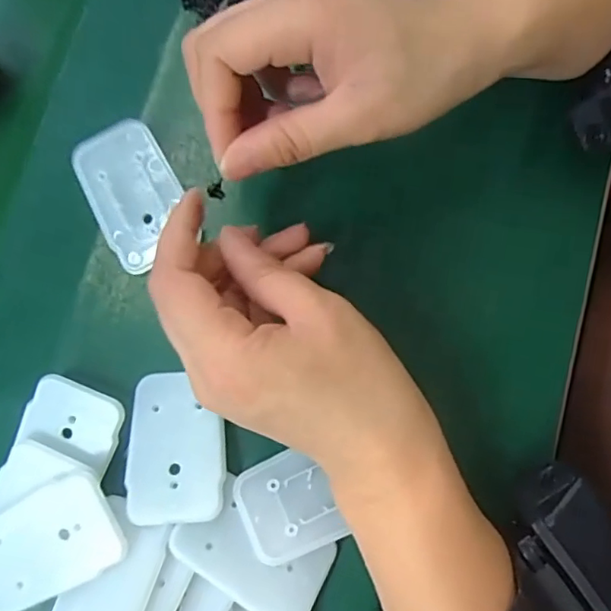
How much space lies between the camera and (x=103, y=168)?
27.8cm

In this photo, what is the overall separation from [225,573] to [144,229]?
166mm

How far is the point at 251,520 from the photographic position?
251mm

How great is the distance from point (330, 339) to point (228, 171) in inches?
3.21

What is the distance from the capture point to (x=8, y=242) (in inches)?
11.51

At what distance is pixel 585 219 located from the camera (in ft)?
0.951

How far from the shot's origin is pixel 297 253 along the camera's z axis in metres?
0.247

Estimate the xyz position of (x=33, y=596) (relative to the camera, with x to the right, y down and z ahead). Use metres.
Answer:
(-0.118, 0.126, 0.242)

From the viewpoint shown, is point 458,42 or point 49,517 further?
point 49,517

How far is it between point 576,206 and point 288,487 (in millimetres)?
203

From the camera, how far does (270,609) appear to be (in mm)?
242

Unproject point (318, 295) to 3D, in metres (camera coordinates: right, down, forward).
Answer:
(0.005, -0.004, 0.210)

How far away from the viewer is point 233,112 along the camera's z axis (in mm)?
216

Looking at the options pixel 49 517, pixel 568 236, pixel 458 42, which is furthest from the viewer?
pixel 568 236

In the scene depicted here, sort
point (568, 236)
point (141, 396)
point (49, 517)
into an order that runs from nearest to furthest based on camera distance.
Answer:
point (49, 517) → point (141, 396) → point (568, 236)

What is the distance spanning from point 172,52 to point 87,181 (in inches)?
3.39

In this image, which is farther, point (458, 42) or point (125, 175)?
point (125, 175)

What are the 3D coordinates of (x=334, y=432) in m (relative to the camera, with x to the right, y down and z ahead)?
(0.010, 0.044, 0.193)

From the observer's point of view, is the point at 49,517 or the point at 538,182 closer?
the point at 49,517

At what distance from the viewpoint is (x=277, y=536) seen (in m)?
0.249

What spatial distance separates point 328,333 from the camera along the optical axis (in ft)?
0.648

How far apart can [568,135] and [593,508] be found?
174 millimetres

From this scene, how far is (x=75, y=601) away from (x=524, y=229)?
28.3 centimetres
